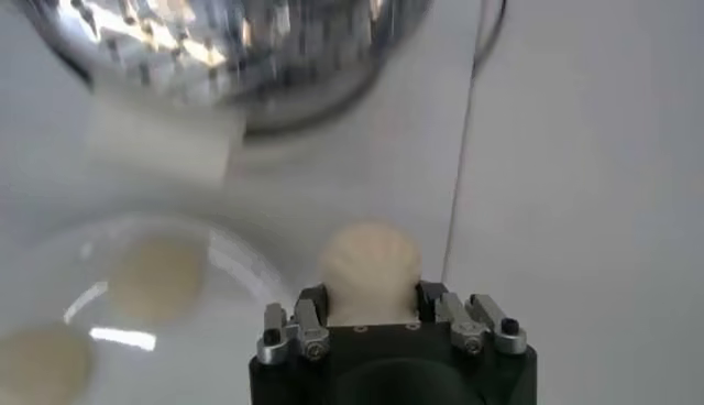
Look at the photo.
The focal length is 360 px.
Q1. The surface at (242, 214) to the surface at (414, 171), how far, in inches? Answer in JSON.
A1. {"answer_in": 9.1}

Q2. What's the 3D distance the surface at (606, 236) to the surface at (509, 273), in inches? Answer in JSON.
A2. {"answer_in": 8.2}

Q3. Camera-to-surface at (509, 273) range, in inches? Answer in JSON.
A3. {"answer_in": 20.8}

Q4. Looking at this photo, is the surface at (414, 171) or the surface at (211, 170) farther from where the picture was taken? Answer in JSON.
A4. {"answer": "surface at (414, 171)"}

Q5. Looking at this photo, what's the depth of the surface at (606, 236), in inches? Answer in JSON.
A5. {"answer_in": 23.4}

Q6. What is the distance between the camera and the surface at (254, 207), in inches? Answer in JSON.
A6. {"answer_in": 16.3}

